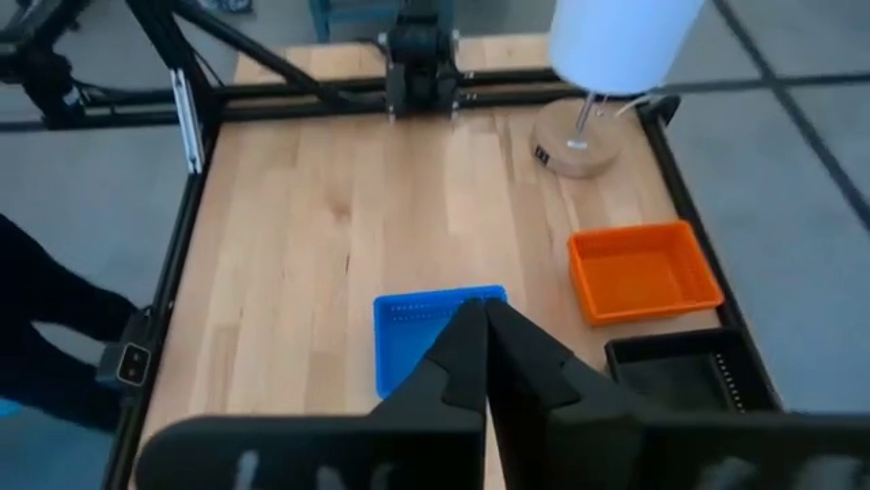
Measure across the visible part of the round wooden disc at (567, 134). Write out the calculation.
True size ≈ 13.9 cm
Edges: (536, 119), (615, 159)
Size in pixels = √((615 − 536)² + (159 − 119)²) = 89 px
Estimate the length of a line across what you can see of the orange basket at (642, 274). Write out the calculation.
True size ≈ 16.4 cm
Edges: (574, 280), (706, 263)
Size in pixels = √((706 − 574)² + (280 − 263)²) = 133 px
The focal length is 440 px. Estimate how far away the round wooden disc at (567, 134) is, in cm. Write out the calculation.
Distance from the camera = focal length × true size / size in pixels = 440 × 13.9 / 89 = 68.7 cm
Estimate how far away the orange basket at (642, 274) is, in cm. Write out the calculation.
Distance from the camera = focal length × true size / size in pixels = 440 × 16.4 / 133 = 54.3 cm
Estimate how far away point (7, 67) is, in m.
0.647
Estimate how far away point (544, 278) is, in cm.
61.1
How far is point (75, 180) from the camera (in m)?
1.707
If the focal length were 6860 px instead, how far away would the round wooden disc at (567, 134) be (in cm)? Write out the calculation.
Distance from the camera = focal length × true size / size in pixels = 6860 × 13.9 / 89 = 1071.4 cm
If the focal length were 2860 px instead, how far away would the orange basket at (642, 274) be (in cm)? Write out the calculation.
Distance from the camera = focal length × true size / size in pixels = 2860 × 16.4 / 133 = 352.7 cm
